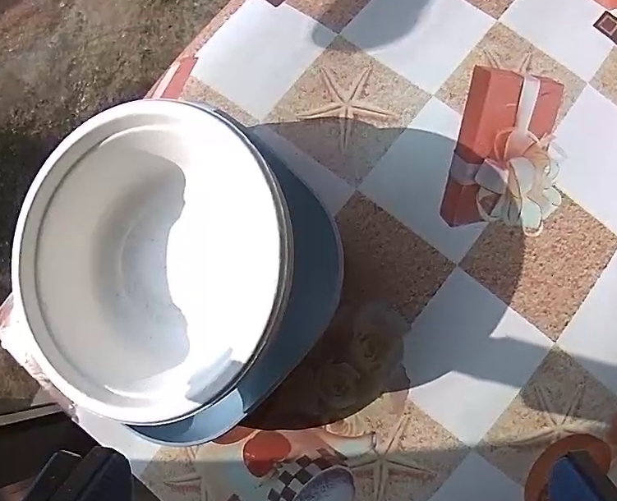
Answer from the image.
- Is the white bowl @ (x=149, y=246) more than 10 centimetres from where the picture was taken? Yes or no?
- Yes.
